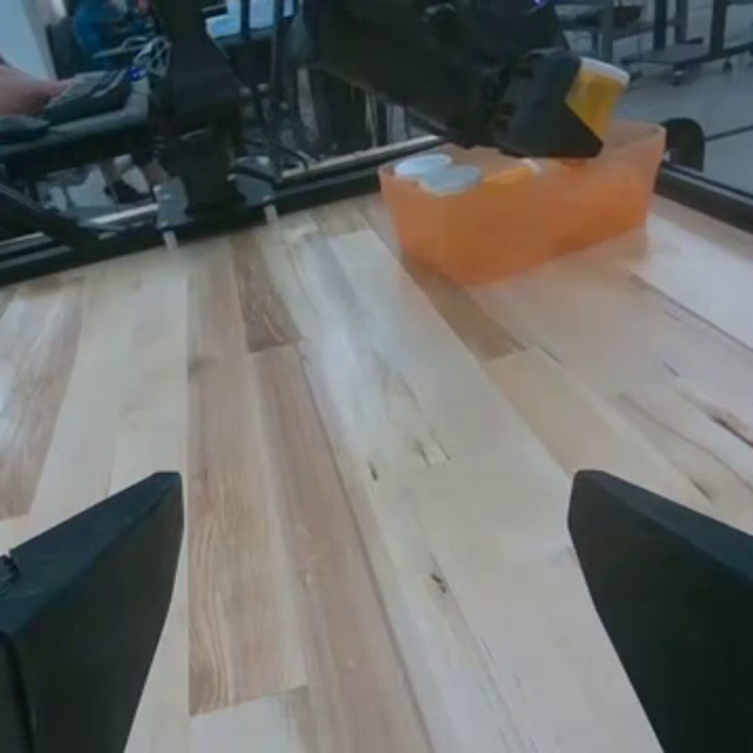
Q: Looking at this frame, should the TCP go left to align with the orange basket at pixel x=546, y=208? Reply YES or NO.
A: NO
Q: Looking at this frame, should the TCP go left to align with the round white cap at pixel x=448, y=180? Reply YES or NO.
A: NO
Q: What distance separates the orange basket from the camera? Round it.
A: Roughly 48 centimetres
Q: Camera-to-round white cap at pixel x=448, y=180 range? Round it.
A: Roughly 49 centimetres
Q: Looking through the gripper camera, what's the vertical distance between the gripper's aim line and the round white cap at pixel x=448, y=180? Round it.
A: 2 centimetres up
